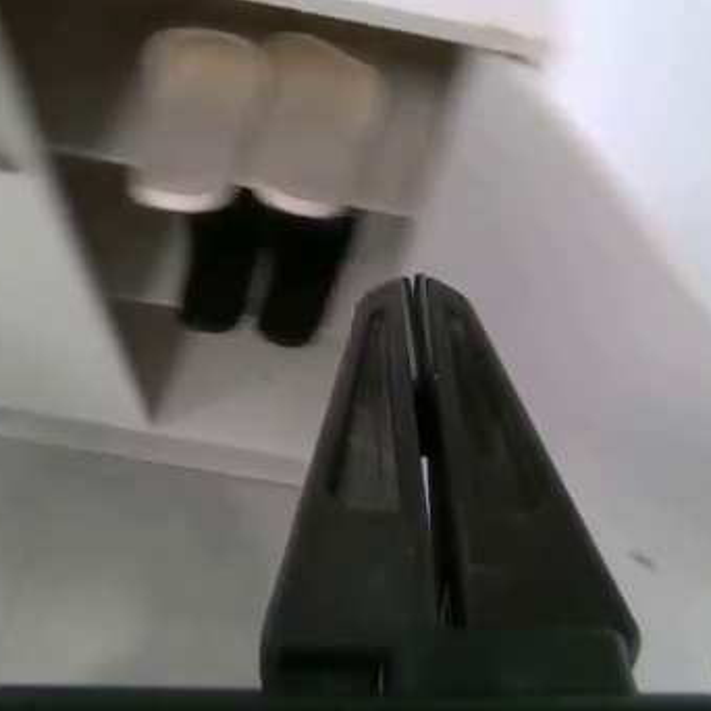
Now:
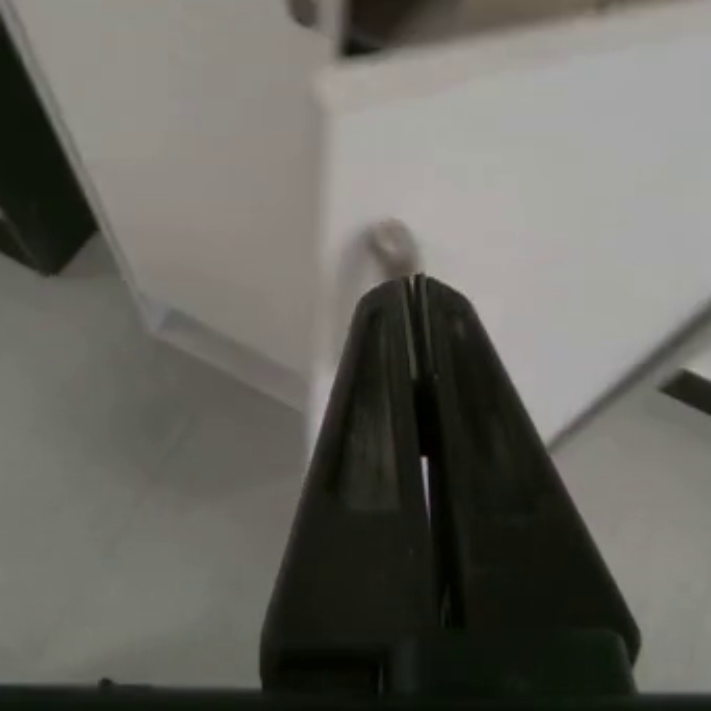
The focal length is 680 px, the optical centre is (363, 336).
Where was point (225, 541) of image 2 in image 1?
[109, 601]
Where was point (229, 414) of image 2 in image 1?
[80, 483]
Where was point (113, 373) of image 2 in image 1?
out of view
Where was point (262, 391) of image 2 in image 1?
[106, 452]
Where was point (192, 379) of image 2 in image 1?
[33, 462]
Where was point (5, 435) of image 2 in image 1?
out of view
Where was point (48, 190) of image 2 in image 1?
out of view
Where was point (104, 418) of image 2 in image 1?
out of view
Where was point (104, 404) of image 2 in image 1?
out of view
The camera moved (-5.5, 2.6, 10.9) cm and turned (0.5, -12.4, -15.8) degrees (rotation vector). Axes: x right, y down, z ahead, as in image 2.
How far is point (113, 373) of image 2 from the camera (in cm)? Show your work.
Same point in image 1: out of view, so can't triangulate
Estimated depth: about 105.5 cm
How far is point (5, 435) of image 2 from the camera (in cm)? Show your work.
Same point in image 1: out of view, so can't triangulate
Estimated depth: about 101.1 cm
